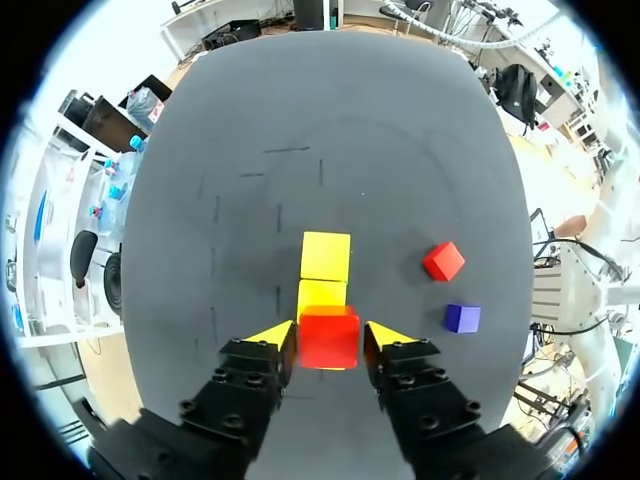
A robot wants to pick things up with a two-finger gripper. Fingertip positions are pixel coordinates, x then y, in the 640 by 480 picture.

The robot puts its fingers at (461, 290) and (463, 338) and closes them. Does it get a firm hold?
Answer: Yes

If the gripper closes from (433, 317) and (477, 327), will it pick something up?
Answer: Yes

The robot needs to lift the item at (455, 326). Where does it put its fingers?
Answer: [[454, 346], [457, 284]]

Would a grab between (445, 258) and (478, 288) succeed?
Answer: No

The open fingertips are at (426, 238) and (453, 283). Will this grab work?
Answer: Yes

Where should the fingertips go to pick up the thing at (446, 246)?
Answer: [[419, 235], [454, 290]]

